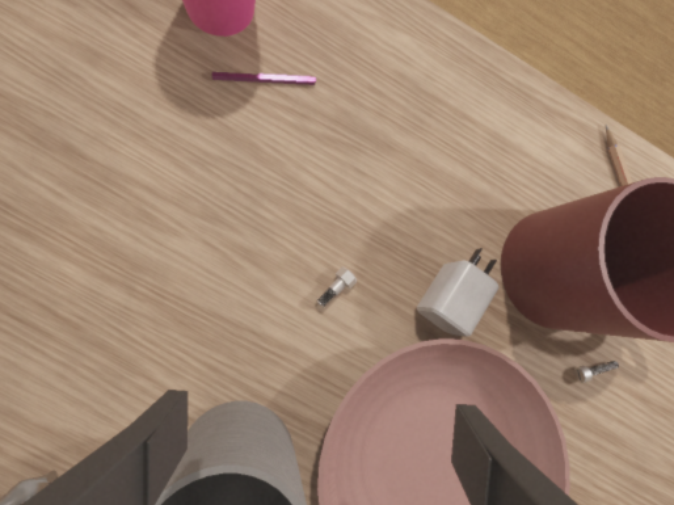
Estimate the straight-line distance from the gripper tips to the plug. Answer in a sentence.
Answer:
The plug is located 17.1 cm from the end effector's fingertips.
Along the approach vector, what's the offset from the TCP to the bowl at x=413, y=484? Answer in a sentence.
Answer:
Moving straight along its axis, the tool tip reaches the level of the bowl after 14.7 cm.
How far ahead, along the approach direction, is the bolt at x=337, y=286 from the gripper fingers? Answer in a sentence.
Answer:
Moving straight along its axis, the tool tip reaches the level of the bolt at x=337, y=286 after 16.3 cm.
